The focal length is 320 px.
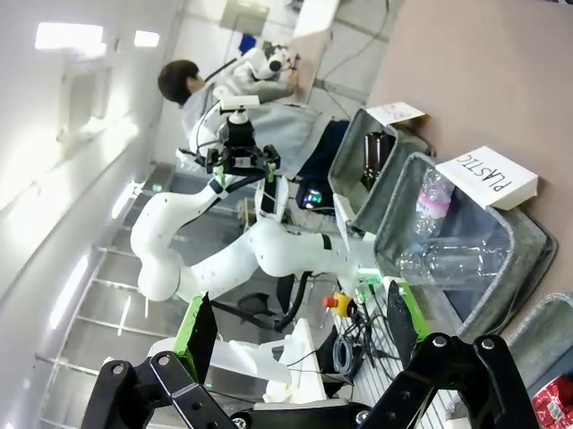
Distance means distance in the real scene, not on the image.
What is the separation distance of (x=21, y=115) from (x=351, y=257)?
2.035 metres

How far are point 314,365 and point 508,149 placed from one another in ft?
2.940

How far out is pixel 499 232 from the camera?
1.350 ft

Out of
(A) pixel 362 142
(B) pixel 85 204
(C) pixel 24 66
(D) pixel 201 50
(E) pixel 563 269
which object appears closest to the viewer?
(E) pixel 563 269

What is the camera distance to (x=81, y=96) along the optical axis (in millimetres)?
2189

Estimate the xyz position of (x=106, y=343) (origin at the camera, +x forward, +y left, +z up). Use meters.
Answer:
(2.726, 1.774, -1.219)

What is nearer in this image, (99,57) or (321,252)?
(321,252)

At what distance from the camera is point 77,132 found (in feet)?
7.558

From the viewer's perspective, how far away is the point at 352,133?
0.840m

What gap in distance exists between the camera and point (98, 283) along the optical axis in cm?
311.2

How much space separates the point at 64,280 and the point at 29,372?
0.959 metres

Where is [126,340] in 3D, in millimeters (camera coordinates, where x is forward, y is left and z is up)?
(2856, 1596, -1212)

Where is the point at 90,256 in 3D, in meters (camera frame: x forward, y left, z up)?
(3.091, 2.112, -0.397)

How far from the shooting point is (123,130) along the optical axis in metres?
3.394

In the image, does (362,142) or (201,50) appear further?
(201,50)

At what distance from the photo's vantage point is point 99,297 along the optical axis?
3.029 m

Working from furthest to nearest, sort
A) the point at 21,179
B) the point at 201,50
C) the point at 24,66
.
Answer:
the point at 201,50 → the point at 21,179 → the point at 24,66

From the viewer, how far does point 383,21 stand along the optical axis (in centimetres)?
203.6

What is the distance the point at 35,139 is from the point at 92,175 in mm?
1139

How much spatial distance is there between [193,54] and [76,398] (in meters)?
5.177

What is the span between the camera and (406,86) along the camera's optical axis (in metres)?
0.731

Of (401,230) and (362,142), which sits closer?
(401,230)

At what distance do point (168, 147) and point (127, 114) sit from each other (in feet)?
5.870
